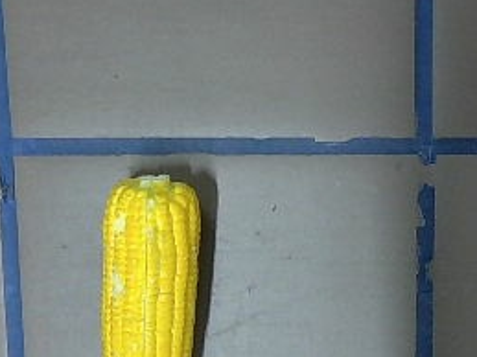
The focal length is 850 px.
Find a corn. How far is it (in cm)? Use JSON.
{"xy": [153, 212], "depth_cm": 44.4}
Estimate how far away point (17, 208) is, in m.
0.49
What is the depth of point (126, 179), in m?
0.47
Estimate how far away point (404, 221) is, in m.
0.49
